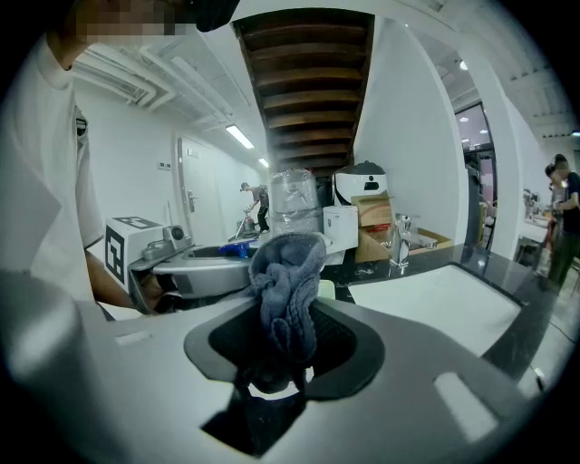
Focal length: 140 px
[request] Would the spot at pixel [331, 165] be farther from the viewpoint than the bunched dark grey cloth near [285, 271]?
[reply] yes
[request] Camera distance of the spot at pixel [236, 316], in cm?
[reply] 7.1 cm
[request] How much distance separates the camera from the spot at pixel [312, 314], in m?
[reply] 0.086 m
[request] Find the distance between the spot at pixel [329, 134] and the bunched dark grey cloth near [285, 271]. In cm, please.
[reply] 218.5 cm
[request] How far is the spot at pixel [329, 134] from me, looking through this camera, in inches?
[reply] 66.4 in
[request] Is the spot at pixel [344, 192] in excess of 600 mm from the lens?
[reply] yes
